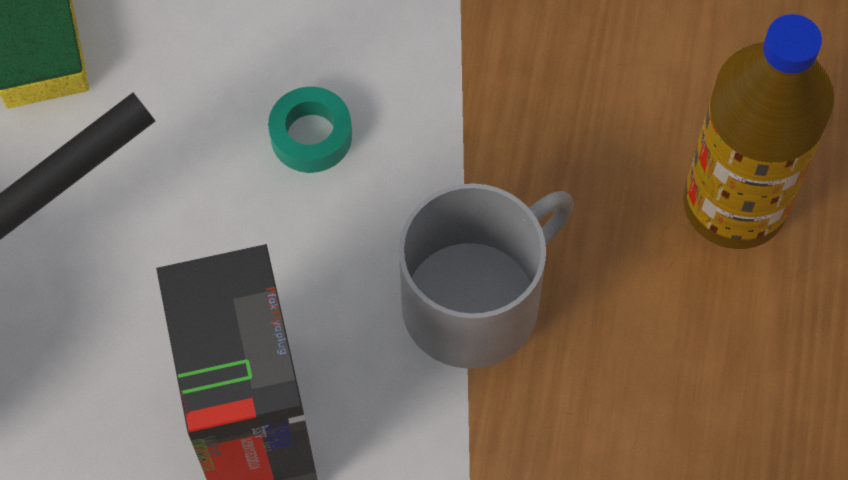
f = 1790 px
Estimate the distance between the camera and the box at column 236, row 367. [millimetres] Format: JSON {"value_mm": 959}
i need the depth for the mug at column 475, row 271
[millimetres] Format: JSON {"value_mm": 1144}
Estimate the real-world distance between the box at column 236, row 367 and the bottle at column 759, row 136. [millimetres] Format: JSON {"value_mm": 324}
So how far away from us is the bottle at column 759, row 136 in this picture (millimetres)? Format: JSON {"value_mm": 1019}
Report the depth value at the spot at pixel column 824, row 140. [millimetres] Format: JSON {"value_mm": 1186}
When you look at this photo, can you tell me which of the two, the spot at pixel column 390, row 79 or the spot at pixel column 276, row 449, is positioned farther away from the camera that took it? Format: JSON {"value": "spot at pixel column 390, row 79"}
